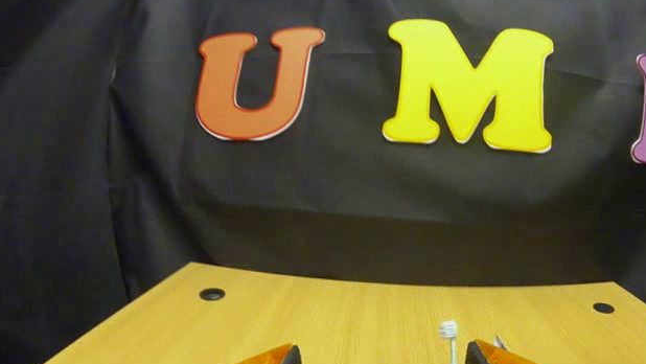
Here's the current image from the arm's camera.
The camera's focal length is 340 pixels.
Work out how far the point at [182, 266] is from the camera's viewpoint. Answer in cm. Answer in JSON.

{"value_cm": 75.5}

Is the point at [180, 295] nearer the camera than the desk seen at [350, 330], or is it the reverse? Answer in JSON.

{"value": "desk seen at [350, 330]"}

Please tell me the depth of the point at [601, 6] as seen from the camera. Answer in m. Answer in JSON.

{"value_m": 0.498}

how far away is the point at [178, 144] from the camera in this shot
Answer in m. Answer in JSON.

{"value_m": 0.719}

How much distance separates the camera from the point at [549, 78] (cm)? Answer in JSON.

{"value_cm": 55.8}

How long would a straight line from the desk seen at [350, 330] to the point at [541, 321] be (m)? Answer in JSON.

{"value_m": 0.342}

